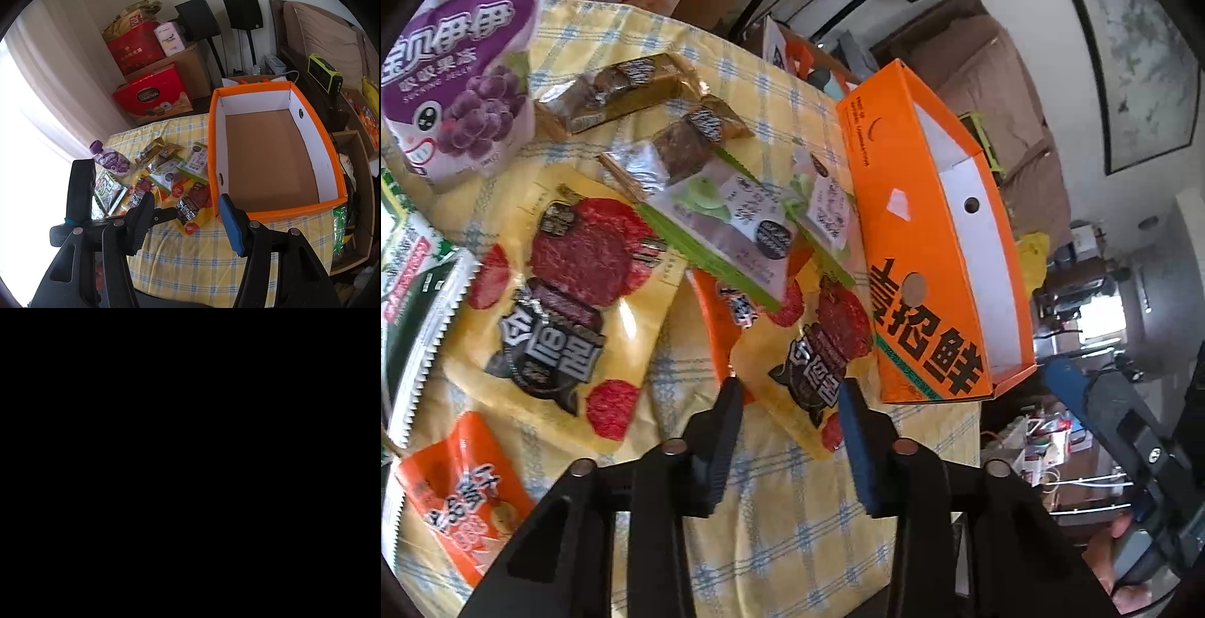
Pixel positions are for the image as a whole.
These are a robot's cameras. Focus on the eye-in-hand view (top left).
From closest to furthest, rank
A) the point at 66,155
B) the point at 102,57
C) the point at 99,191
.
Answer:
the point at 99,191 → the point at 66,155 → the point at 102,57

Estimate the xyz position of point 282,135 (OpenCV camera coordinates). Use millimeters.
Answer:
(194, -44, 244)

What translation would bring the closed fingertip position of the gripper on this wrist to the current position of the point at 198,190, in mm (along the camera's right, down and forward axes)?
(20, 20, 114)

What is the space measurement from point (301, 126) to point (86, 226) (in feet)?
1.231

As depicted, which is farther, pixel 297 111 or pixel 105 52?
pixel 105 52

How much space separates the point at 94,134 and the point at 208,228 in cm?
47.7

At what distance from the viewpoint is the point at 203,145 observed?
28.8 cm

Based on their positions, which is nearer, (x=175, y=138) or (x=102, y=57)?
(x=175, y=138)

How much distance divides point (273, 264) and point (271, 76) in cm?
77.0

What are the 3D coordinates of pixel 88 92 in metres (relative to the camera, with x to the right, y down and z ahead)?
(-0.364, -0.245, 0.415)

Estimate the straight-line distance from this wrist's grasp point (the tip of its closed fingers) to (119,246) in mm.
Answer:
81

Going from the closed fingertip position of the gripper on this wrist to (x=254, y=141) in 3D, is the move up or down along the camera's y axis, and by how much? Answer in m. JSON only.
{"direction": "up", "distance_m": 0.069}

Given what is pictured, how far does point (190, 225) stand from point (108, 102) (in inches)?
21.45

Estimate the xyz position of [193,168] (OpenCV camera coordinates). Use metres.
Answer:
(0.014, 0.019, 0.260)

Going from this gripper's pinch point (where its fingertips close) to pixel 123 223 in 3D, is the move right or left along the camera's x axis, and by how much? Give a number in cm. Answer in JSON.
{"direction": "left", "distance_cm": 3.8}

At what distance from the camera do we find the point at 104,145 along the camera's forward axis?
48.7 cm

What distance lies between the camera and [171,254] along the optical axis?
0.665 ft

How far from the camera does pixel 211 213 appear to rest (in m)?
0.220

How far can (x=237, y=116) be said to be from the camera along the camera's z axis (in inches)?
12.27

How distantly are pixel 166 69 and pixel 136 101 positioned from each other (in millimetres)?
214

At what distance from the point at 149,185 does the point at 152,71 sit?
0.512 m

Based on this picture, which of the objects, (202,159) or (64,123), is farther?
(64,123)

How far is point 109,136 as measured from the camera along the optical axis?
520 millimetres

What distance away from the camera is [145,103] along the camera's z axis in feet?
2.073

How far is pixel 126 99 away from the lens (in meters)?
0.614

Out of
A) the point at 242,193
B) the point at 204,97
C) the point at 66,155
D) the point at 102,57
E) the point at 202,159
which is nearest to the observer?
the point at 242,193

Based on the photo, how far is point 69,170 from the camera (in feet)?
1.496
